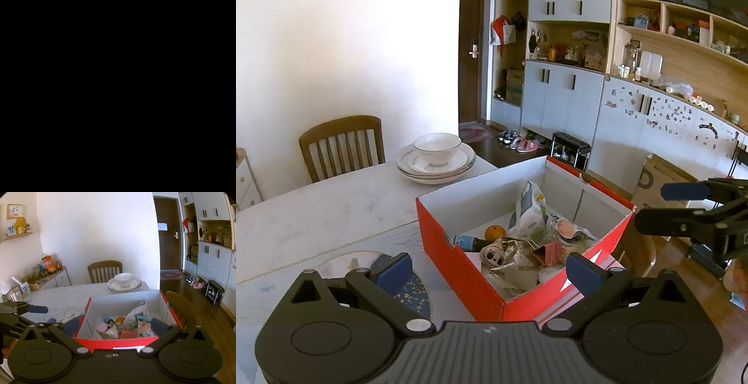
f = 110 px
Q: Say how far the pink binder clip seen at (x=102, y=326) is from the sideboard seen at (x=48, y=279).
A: about 104.8cm
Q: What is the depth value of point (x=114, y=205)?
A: about 100.2cm
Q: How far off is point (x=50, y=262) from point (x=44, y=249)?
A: about 35.2cm
